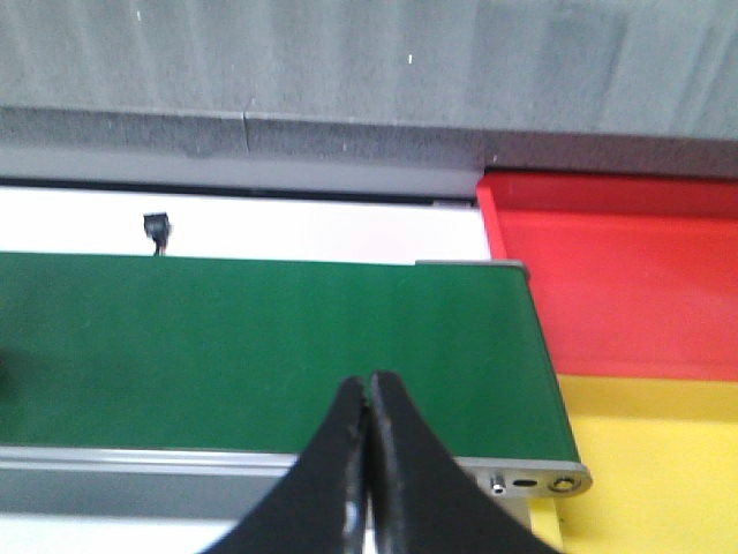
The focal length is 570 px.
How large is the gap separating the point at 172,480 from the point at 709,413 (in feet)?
1.10

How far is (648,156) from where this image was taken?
0.51 metres

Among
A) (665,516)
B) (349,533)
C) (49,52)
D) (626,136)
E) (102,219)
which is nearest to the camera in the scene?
(349,533)

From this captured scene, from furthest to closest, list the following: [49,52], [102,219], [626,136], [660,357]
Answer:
1. [49,52]
2. [102,219]
3. [626,136]
4. [660,357]

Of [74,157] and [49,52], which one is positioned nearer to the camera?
[74,157]

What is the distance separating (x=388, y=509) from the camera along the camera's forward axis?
74 millimetres

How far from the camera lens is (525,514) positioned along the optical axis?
1.056 ft

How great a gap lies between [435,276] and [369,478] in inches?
11.70

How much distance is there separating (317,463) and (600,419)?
0.35 meters

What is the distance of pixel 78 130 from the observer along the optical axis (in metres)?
0.52

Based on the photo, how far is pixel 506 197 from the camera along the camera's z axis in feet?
1.81

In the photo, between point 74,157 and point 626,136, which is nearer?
point 626,136

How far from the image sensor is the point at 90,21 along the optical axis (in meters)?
0.69

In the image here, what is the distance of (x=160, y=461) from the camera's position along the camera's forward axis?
28.4 centimetres

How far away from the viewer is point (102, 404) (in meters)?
0.30

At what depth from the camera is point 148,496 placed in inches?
12.09

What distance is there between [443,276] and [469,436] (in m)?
0.12

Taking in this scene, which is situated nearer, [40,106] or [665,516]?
[665,516]

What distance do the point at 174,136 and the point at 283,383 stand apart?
0.998 feet

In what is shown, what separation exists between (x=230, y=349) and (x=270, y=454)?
0.07m

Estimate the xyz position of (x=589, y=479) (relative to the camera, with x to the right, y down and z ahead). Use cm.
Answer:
(11.0, 10.5, 28.0)

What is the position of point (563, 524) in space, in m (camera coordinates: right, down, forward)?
(0.112, 0.147, 0.324)

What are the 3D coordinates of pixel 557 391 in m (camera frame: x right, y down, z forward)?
(0.106, 0.071, 0.315)
